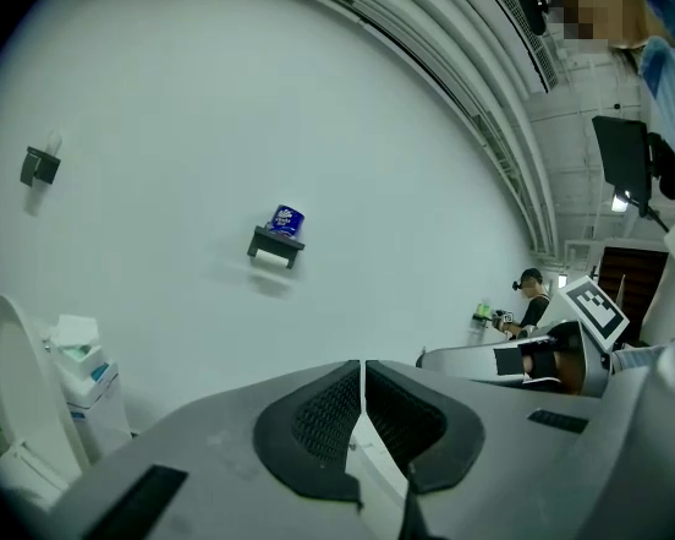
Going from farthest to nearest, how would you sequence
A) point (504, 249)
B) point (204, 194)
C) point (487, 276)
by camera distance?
point (504, 249) → point (487, 276) → point (204, 194)

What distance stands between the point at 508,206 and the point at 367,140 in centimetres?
215.9

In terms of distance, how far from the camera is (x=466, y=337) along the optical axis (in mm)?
1388

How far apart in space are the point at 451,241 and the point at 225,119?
1408 mm

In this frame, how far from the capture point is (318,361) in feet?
2.579

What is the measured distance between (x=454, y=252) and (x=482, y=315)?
0.789 m

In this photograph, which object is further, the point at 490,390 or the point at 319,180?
the point at 319,180

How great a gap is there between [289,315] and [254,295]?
0.153 m

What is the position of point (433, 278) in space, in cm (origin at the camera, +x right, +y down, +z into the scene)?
(60.5, 5.4, 107.1)

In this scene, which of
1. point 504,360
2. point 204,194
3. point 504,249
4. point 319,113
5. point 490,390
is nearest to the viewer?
point 490,390

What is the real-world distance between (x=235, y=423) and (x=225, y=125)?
2.799 feet

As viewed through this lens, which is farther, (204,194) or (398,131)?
(398,131)

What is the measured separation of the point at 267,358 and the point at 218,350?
0.191 meters

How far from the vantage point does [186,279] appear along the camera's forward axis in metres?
0.554

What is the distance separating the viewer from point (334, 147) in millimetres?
722

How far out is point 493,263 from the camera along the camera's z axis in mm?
1513

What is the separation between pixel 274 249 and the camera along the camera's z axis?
26.46 inches

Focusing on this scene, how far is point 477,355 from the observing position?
8.7 cm

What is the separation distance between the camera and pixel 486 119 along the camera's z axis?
1003mm

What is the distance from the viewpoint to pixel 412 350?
3.456ft

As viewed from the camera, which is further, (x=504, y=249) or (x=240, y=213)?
(x=504, y=249)

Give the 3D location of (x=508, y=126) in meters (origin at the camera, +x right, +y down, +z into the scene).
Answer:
(1.361, -1.205, 0.907)

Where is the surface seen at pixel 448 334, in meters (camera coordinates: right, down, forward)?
(0.847, 0.508, 1.231)
